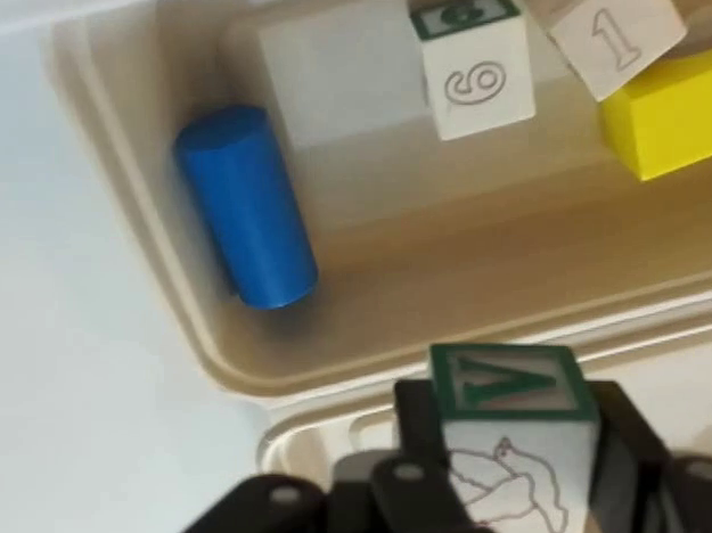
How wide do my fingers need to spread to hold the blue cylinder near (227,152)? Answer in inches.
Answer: 1.1 inches.
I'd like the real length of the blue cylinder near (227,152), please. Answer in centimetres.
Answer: 6.4 centimetres.
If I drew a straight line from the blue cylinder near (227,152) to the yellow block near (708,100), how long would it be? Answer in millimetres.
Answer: 136 millimetres.
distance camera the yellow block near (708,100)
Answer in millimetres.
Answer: 233 millimetres.
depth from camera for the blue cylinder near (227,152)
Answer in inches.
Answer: 9.5 inches.
